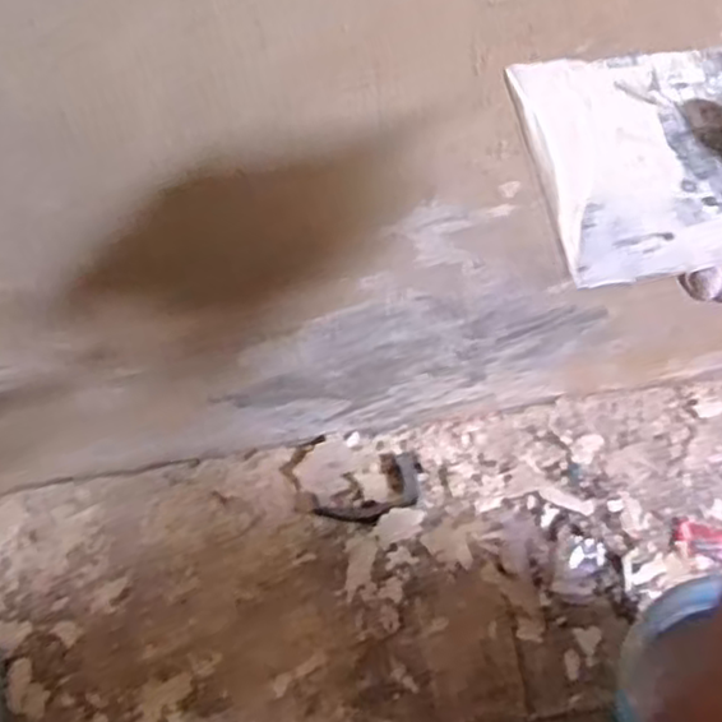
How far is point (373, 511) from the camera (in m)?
0.685
